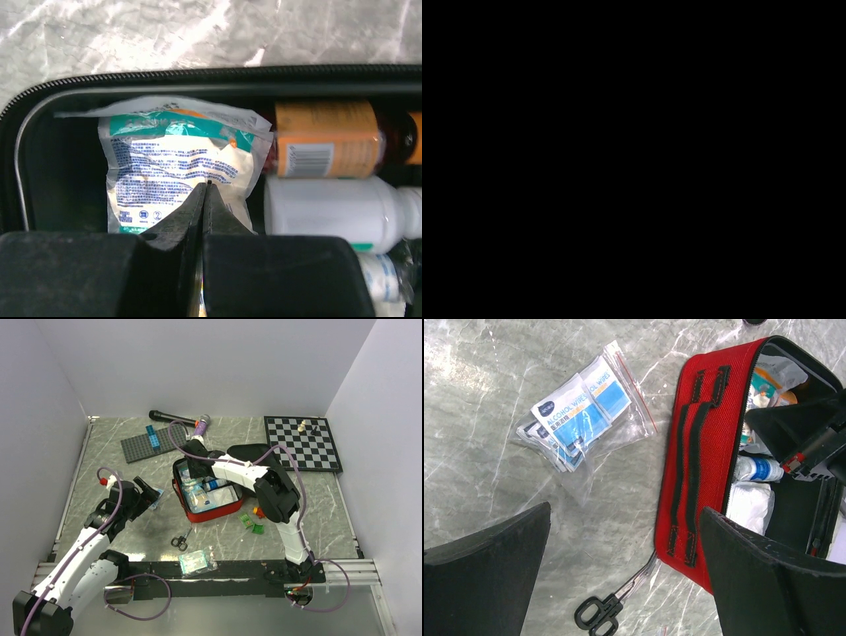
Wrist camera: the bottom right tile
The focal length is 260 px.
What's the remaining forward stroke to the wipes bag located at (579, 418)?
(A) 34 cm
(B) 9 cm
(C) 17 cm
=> B
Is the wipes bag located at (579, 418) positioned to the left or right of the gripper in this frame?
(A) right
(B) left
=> B
